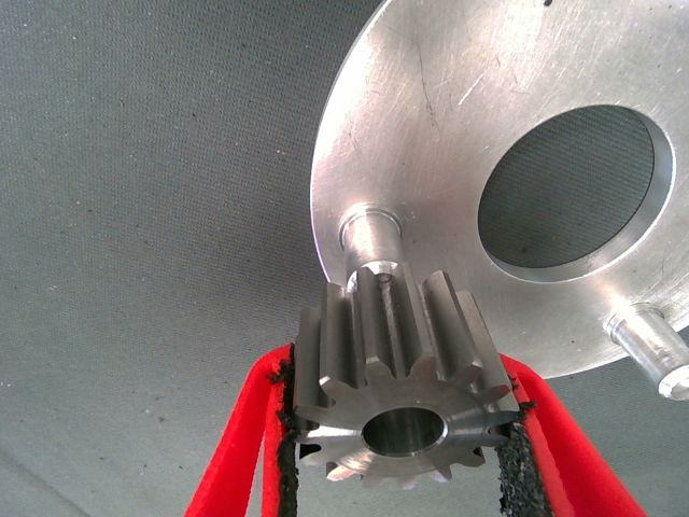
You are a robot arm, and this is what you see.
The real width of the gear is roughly 0.037 meters.
